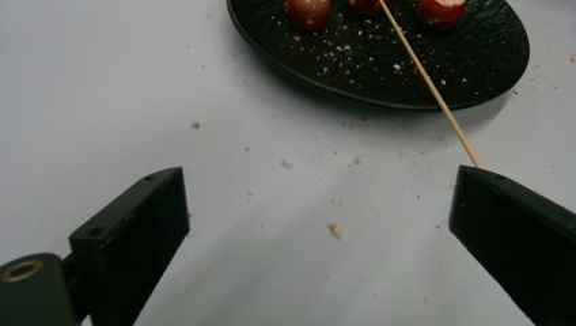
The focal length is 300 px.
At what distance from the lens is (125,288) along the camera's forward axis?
6.3cm

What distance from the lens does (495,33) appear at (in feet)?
0.685

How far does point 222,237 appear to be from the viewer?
0.427 feet

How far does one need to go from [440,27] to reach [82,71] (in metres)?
0.241

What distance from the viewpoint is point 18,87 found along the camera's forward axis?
165 millimetres

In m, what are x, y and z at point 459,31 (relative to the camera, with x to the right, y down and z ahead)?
(0.127, -0.097, 0.216)

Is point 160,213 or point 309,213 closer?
point 160,213

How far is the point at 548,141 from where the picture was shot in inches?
7.06

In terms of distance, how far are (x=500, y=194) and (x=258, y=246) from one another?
9.1 cm

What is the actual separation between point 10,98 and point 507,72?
28.8cm

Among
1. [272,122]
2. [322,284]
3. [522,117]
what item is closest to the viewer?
[322,284]

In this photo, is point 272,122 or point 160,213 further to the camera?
point 272,122

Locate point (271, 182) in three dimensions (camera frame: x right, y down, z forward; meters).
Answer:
(-0.009, 0.010, 0.147)

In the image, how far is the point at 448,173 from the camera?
0.526 ft

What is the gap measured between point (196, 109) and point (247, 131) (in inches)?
1.31

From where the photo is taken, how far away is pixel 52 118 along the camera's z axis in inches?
6.14

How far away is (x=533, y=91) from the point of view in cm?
20.4

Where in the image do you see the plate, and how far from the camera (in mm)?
(474, 75), 182 mm
